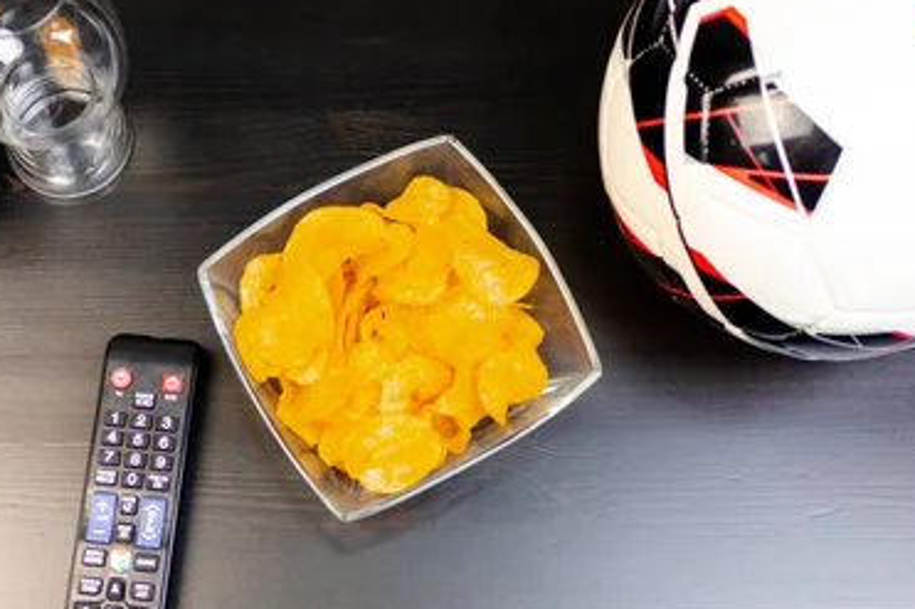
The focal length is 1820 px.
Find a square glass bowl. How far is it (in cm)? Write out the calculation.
Position in the image: (388, 186)
Edges: (205, 260), (595, 363)
Size in the image = sqrt((595 - 205)^2 + (363 - 260)^2) = 403 px
True size: about 18.8 cm
Distance = focal length * true size / size in the image = 1820 * 18.8 / 403 = 84.9 cm
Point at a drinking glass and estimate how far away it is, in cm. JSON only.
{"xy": [33, 53], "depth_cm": 85.9}
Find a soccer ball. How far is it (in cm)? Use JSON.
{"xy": [842, 124], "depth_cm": 72.5}
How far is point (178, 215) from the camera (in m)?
0.891
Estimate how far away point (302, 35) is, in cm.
91.5
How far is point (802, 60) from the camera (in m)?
0.729
